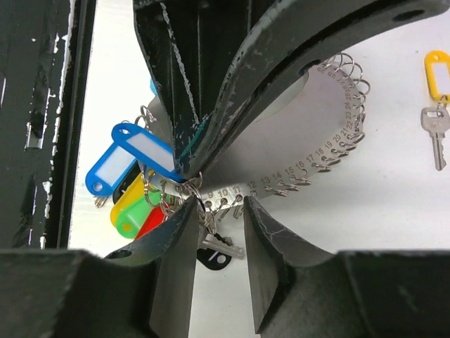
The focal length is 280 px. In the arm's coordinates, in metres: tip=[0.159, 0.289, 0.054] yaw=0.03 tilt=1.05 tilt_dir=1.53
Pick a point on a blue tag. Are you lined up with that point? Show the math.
Blue tag: pixel (143, 144)
Where the gripper would land if it went straight down: (218, 202)
Gap right in the image ≈ -0.040 m
Gap up in the image ≈ 0.026 m
Image right, in the arm's axes = (cos(yaw), sin(yaw)) = (cos(0.03), sin(0.03)) = (1.000, 0.030)
Image up, in the arm's axes = (-sin(yaw), cos(yaw)) = (-0.030, 1.000)
Move = gap right * image right + gap up * image up = -0.040 * (1.000, 0.030) + 0.026 * (-0.030, 1.000) = (-0.041, 0.025) m
New position = tip + move = (0.159, 0.289) + (-0.041, 0.025) = (0.118, 0.314) m
Distance to move = sqrt((-0.041)^2 + 0.025^2) = 0.048 m
Lined up (within 0.02 m)? 0.048 >= 0.02, so no
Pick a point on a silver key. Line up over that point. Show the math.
Silver key: pixel (434, 120)
Where the gripper would land if it went straight down: (218, 202)
Gap right in the image ≈ 0.185 m
Gap up in the image ≈ 0.069 m
Image right, in the arm's axes = (cos(yaw), sin(yaw)) = (cos(0.03), sin(0.03)) = (1.000, 0.030)
Image up, in the arm's axes = (-sin(yaw), cos(yaw)) = (-0.030, 1.000)
Move = gap right * image right + gap up * image up = 0.185 * (1.000, 0.030) + 0.069 * (-0.030, 1.000) = (0.183, 0.075) m
New position = tip + move = (0.159, 0.289) + (0.183, 0.075) = (0.342, 0.364) m
Distance to move = sqrt(0.183^2 + 0.075^2) = 0.198 m
Lined up already (within 0.02 m)? 0.198 >= 0.02, so no
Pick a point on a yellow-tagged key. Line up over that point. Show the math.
Yellow-tagged key: pixel (436, 60)
Where the gripper would land if it went straight down: (218, 202)
Gap right in the image ≈ 0.193 m
Gap up in the image ≈ 0.123 m
Image right, in the arm's axes = (cos(yaw), sin(yaw)) = (cos(0.03), sin(0.03)) = (1.000, 0.030)
Image up, in the arm's axes = (-sin(yaw), cos(yaw)) = (-0.030, 1.000)
Move = gap right * image right + gap up * image up = 0.193 * (1.000, 0.030) + 0.123 * (-0.030, 1.000) = (0.189, 0.129) m
New position = tip + move = (0.159, 0.289) + (0.189, 0.129) = (0.348, 0.418) m
Distance to move = sqrt(0.189^2 + 0.129^2) = 0.229 m
Lined up already (within 0.02 m)? 0.229 >= 0.02, so no
